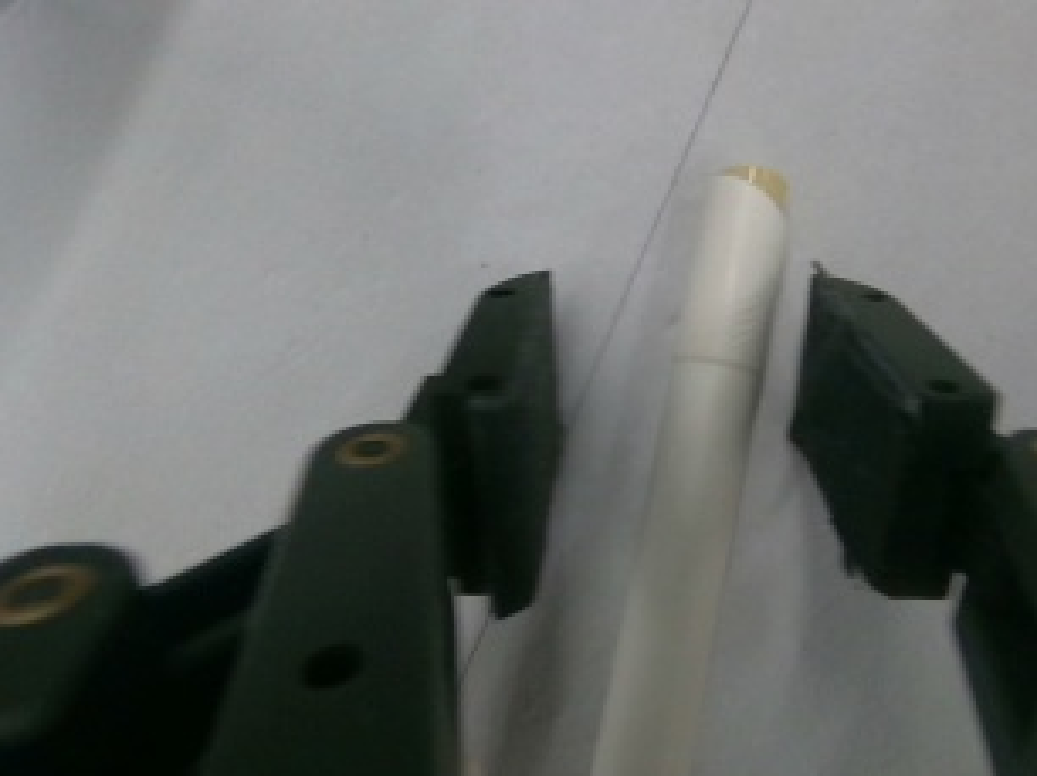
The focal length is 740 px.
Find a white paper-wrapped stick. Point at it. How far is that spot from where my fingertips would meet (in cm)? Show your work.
Where the fingertips would meet: pixel (662, 375), depth ≈ 10.8 cm
White paper-wrapped stick: pixel (686, 533), depth ≈ 9.9 cm
Ahead = object depth - fingertip depth = 9.9 - 10.8 = -0.9 cm
Right of the fingertips ≈ 0.3 cm
Down from the fingertips ≈ 2.2 cm
Straight-line distance = sqrt(ahead^2 + right^2 + down^2) = sqrt((-0.9)^2 + 0.3^2 + 2.2^2) = 2.4 cm
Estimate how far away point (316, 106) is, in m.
0.112
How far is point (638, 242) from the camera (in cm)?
11.1
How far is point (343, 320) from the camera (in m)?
0.109
